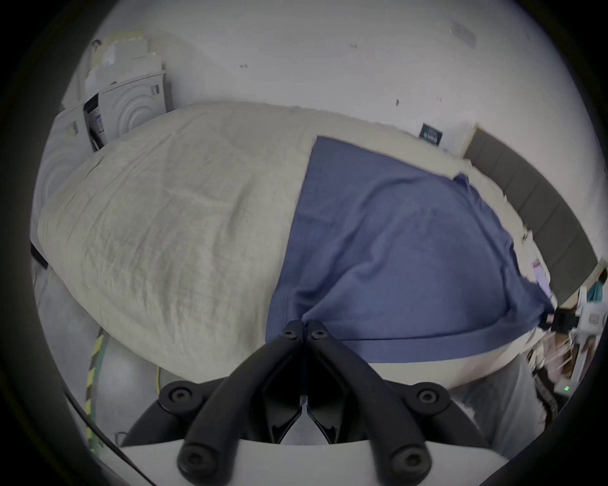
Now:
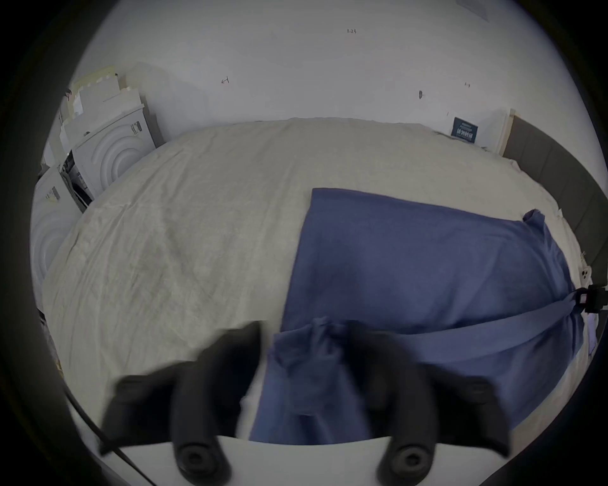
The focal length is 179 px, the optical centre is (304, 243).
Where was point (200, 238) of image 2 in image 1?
[258, 144]
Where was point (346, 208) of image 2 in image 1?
[334, 145]
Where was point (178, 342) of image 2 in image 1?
[253, 171]
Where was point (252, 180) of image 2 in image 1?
[281, 130]
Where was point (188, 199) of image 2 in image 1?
[238, 132]
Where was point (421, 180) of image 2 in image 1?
[377, 146]
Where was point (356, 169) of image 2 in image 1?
[340, 135]
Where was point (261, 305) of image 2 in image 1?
[298, 163]
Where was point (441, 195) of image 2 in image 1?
[388, 153]
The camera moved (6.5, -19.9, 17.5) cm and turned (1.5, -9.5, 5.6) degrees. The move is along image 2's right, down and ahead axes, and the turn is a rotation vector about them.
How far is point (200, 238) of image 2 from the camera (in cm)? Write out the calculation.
Match in image 1: (258, 144)
Lens distortion: too large to triangulate
Depth: about 20.1 cm
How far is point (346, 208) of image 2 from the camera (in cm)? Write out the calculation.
Match in image 1: (334, 145)
Lens distortion: too large to triangulate
Depth: about 21.5 cm
